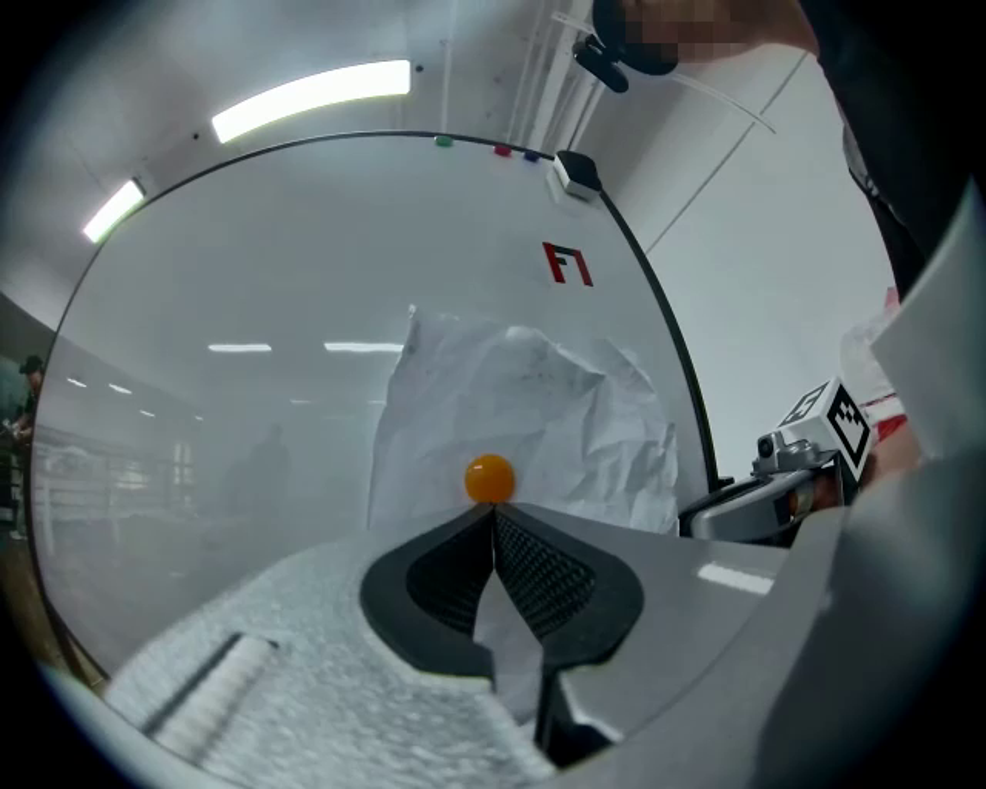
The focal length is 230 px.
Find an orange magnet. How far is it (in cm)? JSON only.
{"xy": [489, 480], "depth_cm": 13.5}
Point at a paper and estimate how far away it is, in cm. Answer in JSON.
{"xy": [530, 409], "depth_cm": 15.7}
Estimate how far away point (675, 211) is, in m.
0.774
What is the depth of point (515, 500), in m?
0.135
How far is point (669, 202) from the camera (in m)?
0.790
